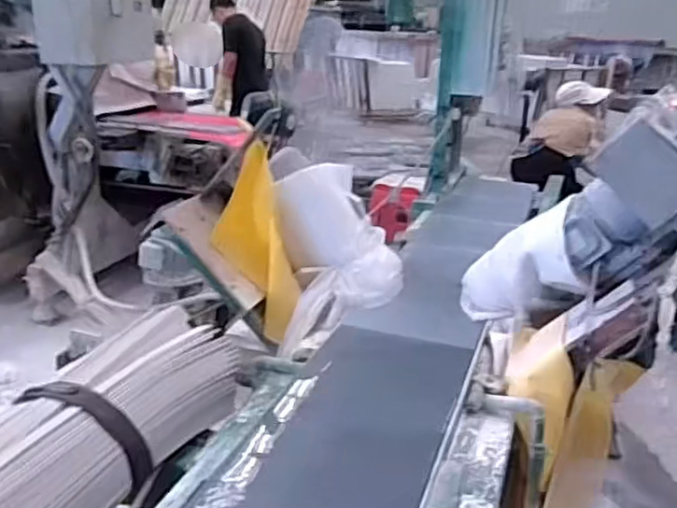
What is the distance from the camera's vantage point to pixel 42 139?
267.8cm

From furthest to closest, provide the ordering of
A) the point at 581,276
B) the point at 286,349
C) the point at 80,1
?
the point at 80,1 → the point at 286,349 → the point at 581,276

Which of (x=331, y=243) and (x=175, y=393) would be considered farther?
(x=331, y=243)

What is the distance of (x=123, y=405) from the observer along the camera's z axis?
1160 mm

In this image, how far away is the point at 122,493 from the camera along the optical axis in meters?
1.13

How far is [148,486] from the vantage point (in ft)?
3.90

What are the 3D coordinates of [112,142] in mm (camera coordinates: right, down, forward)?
(-907, -448, 2687)

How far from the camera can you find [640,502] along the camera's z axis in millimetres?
2026

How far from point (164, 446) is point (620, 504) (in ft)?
4.90

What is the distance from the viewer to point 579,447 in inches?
51.71

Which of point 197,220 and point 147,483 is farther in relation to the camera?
point 197,220

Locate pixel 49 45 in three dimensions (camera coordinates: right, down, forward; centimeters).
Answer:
(-100.0, -72.1, 231.9)

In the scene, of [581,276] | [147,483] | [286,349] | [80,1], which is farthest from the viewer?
[80,1]

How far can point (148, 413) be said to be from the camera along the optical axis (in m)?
1.19

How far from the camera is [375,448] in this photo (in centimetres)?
110.4

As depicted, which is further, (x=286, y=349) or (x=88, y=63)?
(x=88, y=63)

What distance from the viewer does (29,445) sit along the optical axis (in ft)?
3.50

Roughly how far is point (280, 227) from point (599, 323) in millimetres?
708

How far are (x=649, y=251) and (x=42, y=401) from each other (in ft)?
3.92

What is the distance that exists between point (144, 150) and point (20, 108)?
490 mm

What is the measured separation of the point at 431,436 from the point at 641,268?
597 mm

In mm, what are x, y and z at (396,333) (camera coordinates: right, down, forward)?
(122, 168, 1392)

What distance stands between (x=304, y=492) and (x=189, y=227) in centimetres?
71.1
